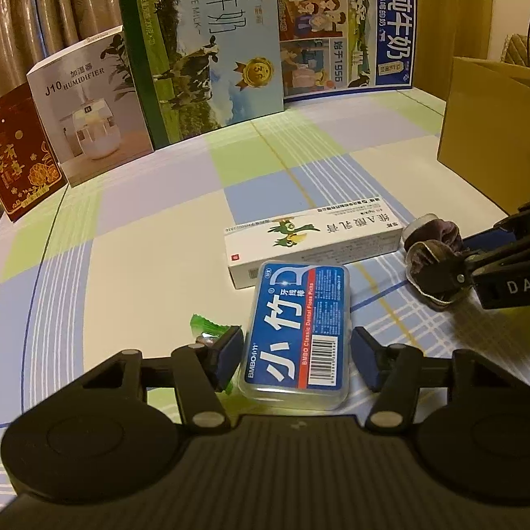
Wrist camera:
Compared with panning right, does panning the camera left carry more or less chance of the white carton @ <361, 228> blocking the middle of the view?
Less
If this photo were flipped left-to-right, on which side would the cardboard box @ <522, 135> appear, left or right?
Left
